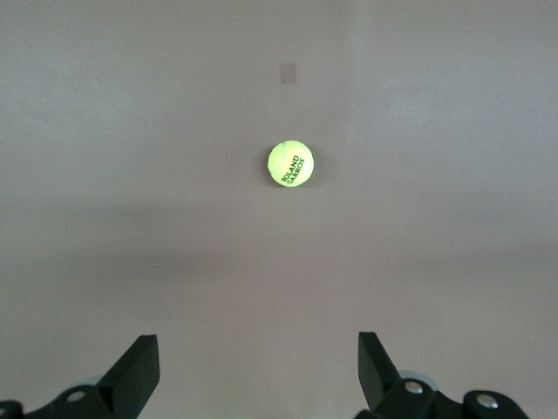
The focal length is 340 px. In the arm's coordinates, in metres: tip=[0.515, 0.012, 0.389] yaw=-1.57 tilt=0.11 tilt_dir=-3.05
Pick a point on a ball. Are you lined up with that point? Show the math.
Ball: at (290, 164)
Where the gripper would land: (272, 203)
Error right in the image: about 0.028 m
Error up in the image: about 0.065 m
Image right, in the arm's axes = (cos(yaw), sin(yaw)) = (cos(-1.57), sin(-1.57)) = (0.001, -1.000)
Image up, in the arm's axes = (-sin(yaw), cos(yaw)) = (1.000, 0.001)
Move = error right * image right + error up * image up = 0.028 * (0.001, -1.000) + 0.065 * (1.000, 0.001) = (0.065, -0.028) m
Goal = tip + move = (0.515, 0.012) + (0.065, -0.028) = (0.580, -0.016) m
Distance to move = sqrt(0.065^2 + (-0.028)^2) = 0.071 m
Lined up (within 0.02 m)? 0.071 >= 0.02, so no
